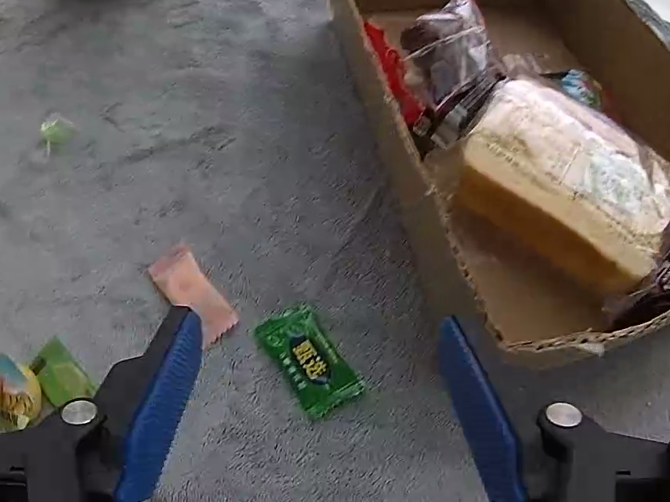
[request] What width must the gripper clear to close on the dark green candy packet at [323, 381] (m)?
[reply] About 0.023 m across.
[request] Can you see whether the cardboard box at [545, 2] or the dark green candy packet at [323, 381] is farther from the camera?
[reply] That would be the cardboard box.
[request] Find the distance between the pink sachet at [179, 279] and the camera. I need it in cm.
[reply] It's about 21.0 cm away.
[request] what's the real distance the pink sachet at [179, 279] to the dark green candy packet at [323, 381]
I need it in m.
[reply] The distance is about 0.079 m.
